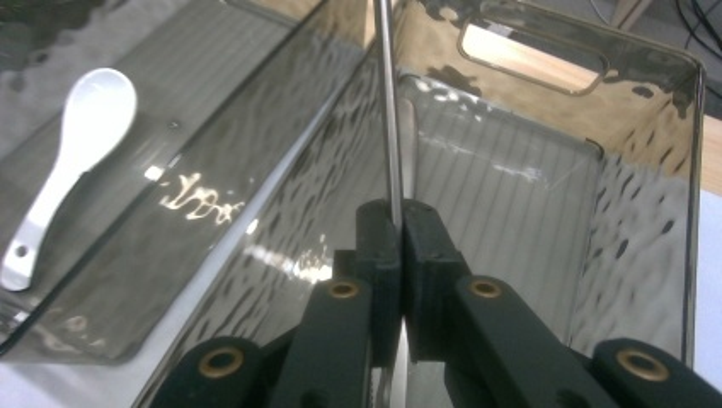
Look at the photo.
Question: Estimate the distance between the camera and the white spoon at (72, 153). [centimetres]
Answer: 21.4

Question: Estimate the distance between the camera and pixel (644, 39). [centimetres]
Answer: 19.2

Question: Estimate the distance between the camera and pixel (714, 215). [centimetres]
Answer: 23.1

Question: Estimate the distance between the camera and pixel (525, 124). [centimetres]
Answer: 25.5

